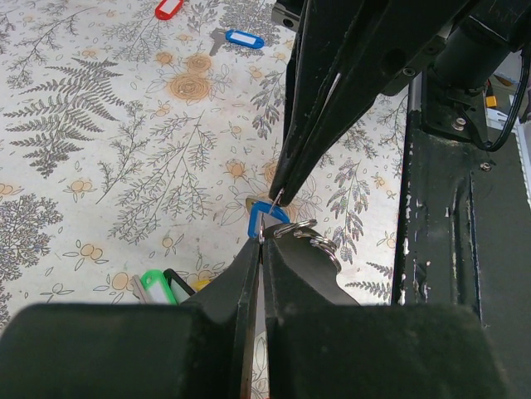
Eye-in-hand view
If a loop walks image rows from top to bottom, which of the blue tag at pixel column 279, row 216 or the silver key at pixel column 218, row 33 does it hit last?
A) the silver key B) the blue tag
Answer: B)
To crop the silver key at pixel column 218, row 33 out of the photo while keeping the blue tag at pixel column 279, row 216, which edge should you trim from: top or bottom?
A) bottom B) top
Answer: B)
